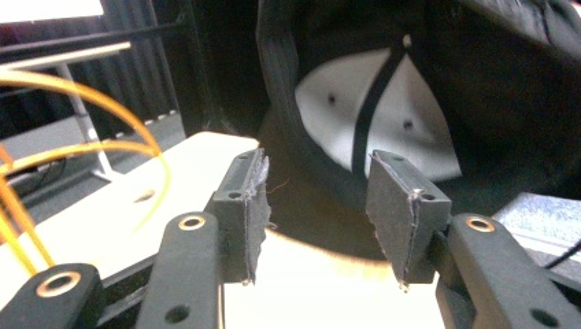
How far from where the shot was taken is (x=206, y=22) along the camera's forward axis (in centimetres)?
143.3

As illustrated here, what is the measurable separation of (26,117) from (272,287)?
1972mm

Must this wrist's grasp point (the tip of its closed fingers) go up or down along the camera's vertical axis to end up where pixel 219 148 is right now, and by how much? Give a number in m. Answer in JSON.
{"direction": "up", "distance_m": 0.042}

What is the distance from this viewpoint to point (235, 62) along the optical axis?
60.88 inches

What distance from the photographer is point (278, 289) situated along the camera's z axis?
32.1cm

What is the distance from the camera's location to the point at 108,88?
82.87 inches

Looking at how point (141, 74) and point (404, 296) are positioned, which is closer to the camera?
point (404, 296)

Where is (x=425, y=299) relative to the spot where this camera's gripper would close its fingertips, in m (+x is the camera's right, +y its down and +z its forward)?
(0.127, 0.129, 0.187)

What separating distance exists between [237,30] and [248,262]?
1557 millimetres

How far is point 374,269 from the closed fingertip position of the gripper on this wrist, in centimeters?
26.4

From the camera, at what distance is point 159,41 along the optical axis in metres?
2.356

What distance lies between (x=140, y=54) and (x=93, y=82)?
41.8 cm

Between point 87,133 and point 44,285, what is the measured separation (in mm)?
1872

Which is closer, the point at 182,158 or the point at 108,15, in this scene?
the point at 182,158

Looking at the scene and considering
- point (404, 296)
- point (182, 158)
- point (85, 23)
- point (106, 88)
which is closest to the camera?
point (404, 296)

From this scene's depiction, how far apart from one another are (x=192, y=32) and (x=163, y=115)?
1.319 meters

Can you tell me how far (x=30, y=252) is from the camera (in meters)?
0.397

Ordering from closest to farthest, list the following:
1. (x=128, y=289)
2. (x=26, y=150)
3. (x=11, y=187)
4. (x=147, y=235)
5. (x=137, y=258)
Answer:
(x=128, y=289) < (x=137, y=258) < (x=147, y=235) < (x=26, y=150) < (x=11, y=187)

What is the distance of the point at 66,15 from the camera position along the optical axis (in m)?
1.423

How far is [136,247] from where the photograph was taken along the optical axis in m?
0.393

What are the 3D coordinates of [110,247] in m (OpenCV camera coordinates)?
(-0.242, 0.111, 0.396)

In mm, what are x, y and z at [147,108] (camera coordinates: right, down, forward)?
(-1159, -452, 2396)

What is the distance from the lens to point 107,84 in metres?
2.093

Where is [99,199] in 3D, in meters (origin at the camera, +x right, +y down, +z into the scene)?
(-0.321, 0.058, 0.496)

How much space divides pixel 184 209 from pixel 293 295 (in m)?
0.232

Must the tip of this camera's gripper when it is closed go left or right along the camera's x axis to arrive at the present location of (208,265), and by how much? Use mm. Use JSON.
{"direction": "left", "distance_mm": 25}

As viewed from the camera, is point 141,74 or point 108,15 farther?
point 141,74
